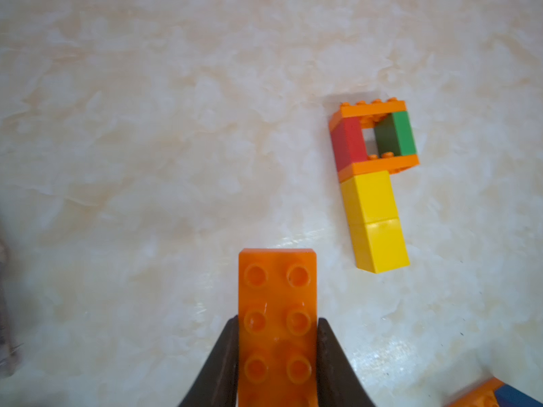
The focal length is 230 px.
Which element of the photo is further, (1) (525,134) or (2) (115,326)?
(1) (525,134)

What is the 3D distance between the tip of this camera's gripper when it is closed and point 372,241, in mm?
123

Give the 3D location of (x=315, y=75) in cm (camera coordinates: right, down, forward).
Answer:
(4.6, -12.5, 23.4)

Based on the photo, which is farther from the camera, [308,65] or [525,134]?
[525,134]

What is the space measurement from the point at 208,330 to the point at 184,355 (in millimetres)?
25

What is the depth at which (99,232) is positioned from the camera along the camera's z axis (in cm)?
19.3

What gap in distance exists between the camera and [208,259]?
7.88 inches

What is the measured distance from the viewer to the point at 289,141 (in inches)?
8.73

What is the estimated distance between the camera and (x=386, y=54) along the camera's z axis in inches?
9.76

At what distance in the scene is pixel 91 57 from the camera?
0.686 ft

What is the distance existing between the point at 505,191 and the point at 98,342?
41.4cm

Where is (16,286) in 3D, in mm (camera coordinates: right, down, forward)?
(-197, 60, 181)

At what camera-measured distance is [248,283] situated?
0.087 metres

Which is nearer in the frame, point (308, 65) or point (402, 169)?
point (402, 169)

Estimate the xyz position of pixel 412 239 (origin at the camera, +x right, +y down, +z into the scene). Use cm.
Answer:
(14.0, 3.4, 22.5)

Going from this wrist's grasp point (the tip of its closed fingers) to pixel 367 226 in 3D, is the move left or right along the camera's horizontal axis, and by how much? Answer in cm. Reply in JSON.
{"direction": "right", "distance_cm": 7.8}

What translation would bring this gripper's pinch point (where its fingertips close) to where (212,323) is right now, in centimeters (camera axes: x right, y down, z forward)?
(-5.1, 4.6, 9.8)

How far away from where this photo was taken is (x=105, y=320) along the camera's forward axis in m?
0.185

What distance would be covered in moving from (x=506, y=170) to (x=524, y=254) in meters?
0.087

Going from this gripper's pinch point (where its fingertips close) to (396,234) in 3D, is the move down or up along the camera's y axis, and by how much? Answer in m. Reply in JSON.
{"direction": "up", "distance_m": 0.024}

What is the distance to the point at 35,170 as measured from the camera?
19.2 cm

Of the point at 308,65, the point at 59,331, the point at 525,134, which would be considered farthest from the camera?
the point at 525,134

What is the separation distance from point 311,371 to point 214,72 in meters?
0.235

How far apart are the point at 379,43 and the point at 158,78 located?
236 millimetres

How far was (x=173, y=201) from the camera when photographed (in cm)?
20.3

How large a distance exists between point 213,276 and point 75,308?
0.107m

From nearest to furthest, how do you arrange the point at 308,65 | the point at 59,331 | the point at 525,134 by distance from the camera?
the point at 59,331
the point at 308,65
the point at 525,134
